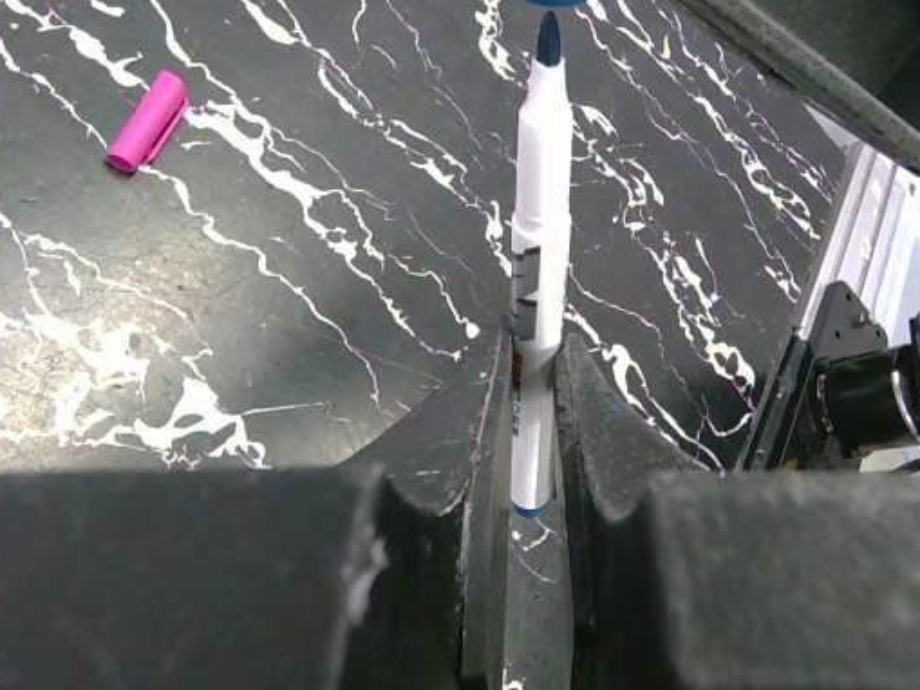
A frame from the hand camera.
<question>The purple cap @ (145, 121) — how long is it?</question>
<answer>43 mm.</answer>
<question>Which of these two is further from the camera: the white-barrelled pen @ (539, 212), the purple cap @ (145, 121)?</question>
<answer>It would be the purple cap.</answer>
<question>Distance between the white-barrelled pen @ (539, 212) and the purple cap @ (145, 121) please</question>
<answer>Close to 213 mm.</answer>
